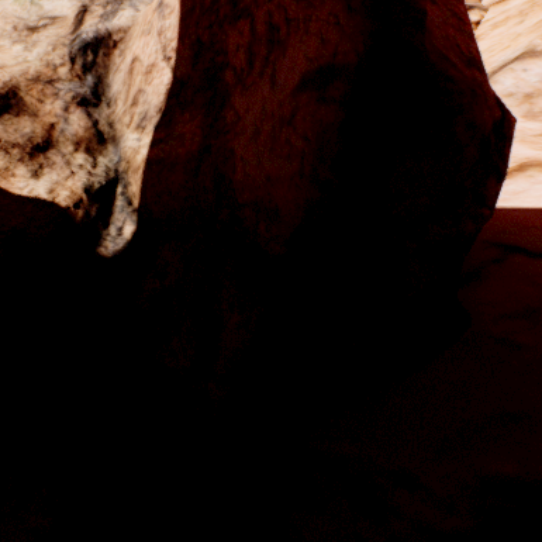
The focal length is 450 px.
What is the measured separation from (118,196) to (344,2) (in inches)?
128

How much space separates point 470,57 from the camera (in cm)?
283

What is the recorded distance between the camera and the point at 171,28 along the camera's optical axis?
4.29m

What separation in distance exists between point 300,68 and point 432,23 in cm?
82

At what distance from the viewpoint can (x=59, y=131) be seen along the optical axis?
4.72 meters

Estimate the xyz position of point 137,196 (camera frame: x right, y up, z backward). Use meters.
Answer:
(-1.46, 0.82, -4.66)

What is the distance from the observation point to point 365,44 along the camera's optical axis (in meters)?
2.51

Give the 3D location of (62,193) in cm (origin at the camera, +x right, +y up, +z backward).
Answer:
(-217, 81, -440)

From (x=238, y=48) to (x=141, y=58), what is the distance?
1655 mm

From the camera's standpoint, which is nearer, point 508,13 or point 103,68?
point 103,68

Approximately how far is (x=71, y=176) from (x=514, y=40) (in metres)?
9.98

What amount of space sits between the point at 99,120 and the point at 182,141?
5.56ft

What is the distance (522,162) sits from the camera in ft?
20.5

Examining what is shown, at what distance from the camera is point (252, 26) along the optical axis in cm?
342

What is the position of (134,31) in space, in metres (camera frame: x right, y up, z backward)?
(-1.70, 2.98, -5.11)

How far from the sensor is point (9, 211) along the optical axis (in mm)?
3842

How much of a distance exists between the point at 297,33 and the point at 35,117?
324 cm

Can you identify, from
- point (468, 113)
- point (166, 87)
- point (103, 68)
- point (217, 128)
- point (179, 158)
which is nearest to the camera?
point (468, 113)

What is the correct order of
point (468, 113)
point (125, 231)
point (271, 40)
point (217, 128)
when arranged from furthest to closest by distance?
point (125, 231)
point (217, 128)
point (271, 40)
point (468, 113)

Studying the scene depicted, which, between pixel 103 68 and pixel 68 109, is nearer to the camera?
pixel 68 109

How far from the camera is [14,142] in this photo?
4.30 m

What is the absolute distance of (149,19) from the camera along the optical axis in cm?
461

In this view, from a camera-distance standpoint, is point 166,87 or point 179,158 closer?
point 179,158
